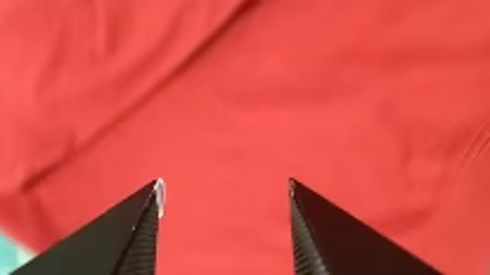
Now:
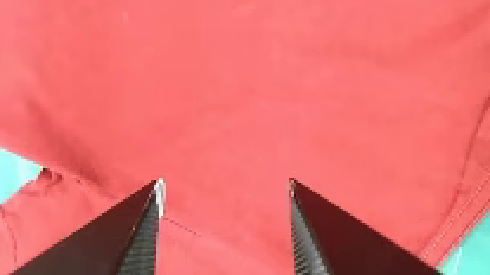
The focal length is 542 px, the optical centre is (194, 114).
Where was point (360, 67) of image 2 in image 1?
hidden
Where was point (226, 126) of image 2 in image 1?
[208, 254]
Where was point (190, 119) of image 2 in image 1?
[178, 242]
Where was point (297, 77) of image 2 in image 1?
[271, 226]
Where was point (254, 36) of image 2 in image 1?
[237, 185]
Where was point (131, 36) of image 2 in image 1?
[130, 161]
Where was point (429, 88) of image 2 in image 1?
hidden
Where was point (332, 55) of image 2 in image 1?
hidden
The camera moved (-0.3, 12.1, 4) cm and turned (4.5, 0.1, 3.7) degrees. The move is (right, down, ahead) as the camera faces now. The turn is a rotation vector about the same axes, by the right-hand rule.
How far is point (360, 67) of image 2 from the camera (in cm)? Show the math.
Same point in image 1: hidden, so can't triangulate
Estimated depth ≈ 29.5 cm
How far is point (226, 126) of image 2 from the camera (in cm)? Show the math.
Same point in image 1: (208, 254)
Lens distortion: small
With the camera's turn undone = (208, 254) rotated by (-4.5, -0.1, -3.7) degrees = (218, 299)
Shift in y = 299 - 126 = 173 px
Pixels from centre = 299 - 114 = 185 px
Depth = (focal length · move down - pixels from centre · move ahead) / shift = (542 · 12.1 - 185 · 4) / 173 = (6558.2 - 740) / 173 = 5818.2 / 173 = 33.6 cm
